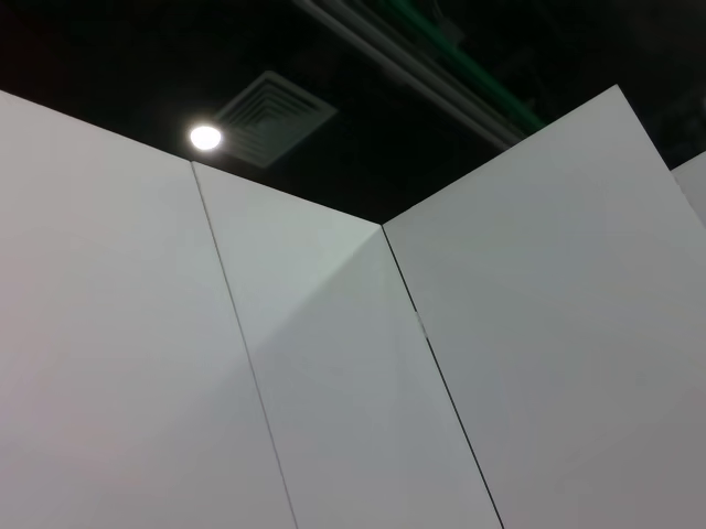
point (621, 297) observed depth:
837 millimeters
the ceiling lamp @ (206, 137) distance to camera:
3045 millimeters
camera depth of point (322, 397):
709 millimeters
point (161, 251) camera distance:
630 millimeters
